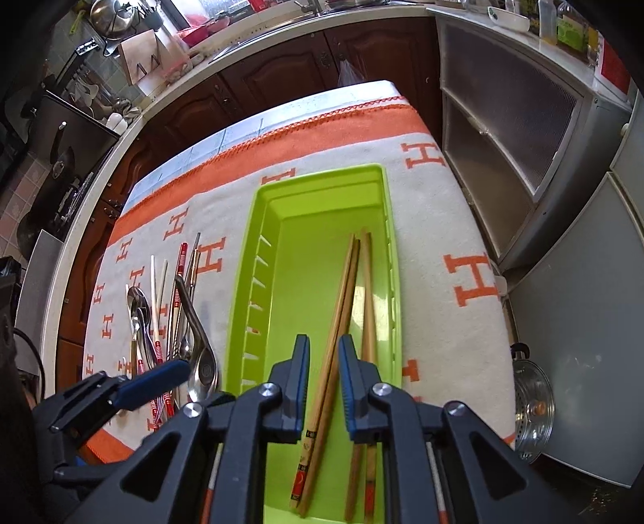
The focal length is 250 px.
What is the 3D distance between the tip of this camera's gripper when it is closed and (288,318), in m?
0.082

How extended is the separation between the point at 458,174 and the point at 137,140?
1.228 m

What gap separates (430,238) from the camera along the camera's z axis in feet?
0.640

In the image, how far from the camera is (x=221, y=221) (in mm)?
284

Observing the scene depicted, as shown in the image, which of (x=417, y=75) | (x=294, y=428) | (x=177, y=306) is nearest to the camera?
(x=294, y=428)

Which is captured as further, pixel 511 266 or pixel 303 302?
pixel 511 266

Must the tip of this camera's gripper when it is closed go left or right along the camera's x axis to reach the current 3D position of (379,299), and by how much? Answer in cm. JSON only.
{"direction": "right", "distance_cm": 4.2}

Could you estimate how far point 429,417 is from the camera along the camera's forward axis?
0.223ft

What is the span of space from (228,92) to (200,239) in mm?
705

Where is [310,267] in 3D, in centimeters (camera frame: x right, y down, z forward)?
(-1.1, -0.9, 21.8)

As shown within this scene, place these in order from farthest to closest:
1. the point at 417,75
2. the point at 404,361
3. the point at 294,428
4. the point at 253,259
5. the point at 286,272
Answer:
the point at 417,75 → the point at 286,272 → the point at 253,259 → the point at 404,361 → the point at 294,428

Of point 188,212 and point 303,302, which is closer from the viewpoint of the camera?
point 303,302

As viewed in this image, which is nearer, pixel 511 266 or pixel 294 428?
pixel 294 428

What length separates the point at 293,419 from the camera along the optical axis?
0.228ft

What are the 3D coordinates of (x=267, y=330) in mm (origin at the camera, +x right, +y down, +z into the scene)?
(-47, 45, 205)

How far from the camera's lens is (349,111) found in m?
0.298

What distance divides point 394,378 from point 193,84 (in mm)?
967

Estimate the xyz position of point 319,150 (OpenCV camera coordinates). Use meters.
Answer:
(-0.004, -0.160, 0.281)

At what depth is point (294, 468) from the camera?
153 millimetres

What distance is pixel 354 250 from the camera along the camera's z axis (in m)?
0.207

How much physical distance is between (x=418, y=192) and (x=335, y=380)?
0.605ft

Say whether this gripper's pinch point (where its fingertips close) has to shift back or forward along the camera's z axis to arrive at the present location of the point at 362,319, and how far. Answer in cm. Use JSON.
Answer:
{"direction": "forward", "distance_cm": 5.7}

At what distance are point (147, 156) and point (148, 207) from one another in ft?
1.665

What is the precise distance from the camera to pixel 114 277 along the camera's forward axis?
0.343 meters

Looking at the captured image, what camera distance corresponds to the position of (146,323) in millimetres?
256

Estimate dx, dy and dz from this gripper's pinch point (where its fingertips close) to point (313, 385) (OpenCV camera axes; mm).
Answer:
(-9, 47, 48)

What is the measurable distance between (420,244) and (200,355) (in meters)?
0.231
